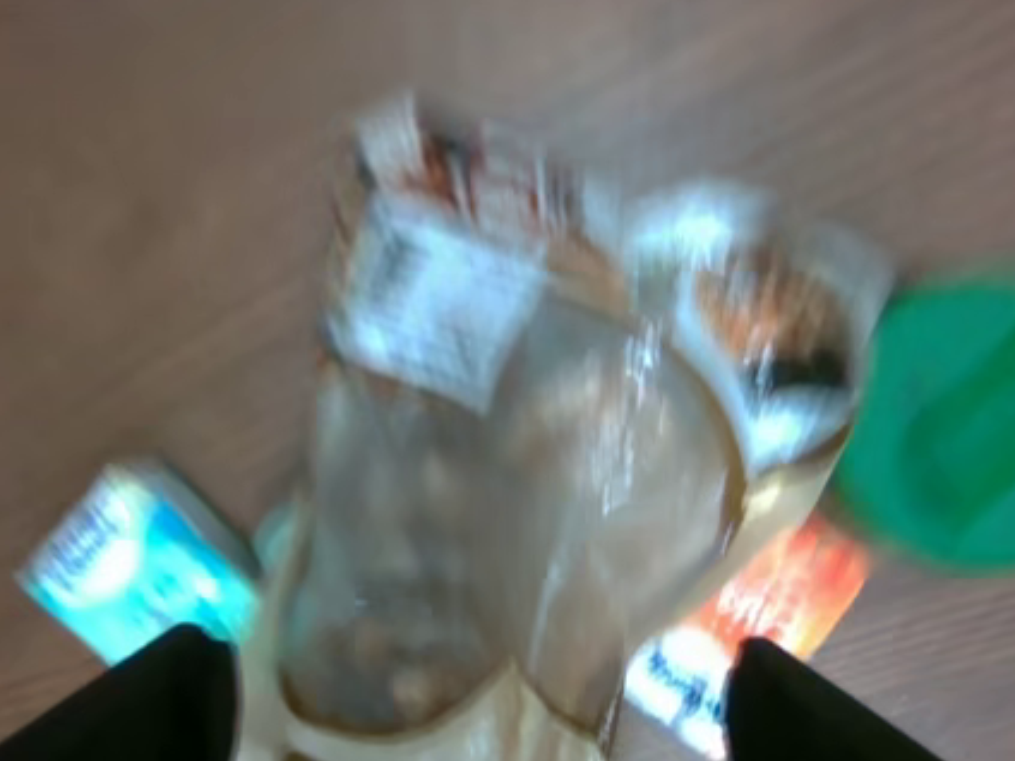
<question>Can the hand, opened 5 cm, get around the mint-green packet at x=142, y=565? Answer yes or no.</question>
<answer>no</answer>
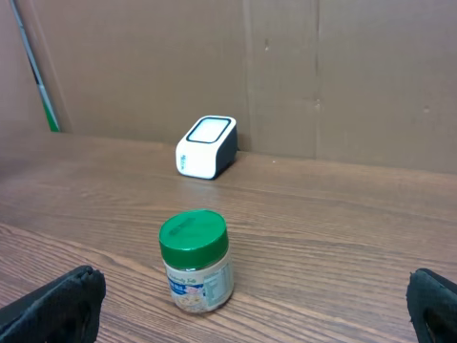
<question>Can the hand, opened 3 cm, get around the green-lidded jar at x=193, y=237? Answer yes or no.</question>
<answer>no</answer>
